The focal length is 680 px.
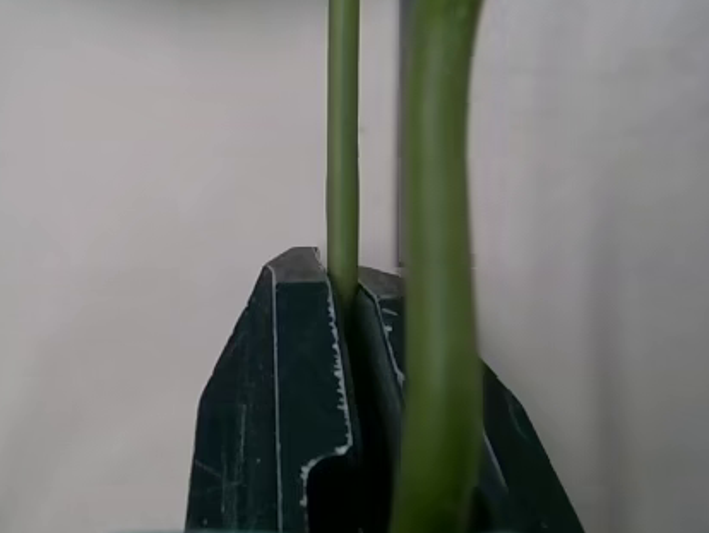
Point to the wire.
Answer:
(345, 52)

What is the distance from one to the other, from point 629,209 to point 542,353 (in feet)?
0.083

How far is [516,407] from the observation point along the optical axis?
67 mm

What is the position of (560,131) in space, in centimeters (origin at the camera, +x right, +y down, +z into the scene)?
(3.2, -2.1, 11.0)

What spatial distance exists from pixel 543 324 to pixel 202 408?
0.059 m

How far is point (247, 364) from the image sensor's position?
6.8 centimetres

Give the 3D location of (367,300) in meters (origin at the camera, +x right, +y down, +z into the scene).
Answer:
(0.001, 0.004, 0.076)

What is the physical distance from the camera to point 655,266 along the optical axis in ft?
0.342

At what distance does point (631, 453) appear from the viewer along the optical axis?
102 millimetres

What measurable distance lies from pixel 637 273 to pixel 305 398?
63 mm

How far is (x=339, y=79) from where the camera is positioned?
0.269ft

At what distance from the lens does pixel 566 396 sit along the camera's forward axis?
0.343 feet

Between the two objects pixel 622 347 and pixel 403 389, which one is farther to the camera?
pixel 622 347

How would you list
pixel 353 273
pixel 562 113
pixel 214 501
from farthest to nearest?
pixel 562 113, pixel 353 273, pixel 214 501

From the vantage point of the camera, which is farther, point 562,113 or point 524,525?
point 562,113

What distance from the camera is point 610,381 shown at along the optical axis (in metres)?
0.104

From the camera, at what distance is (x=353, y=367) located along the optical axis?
0.075m
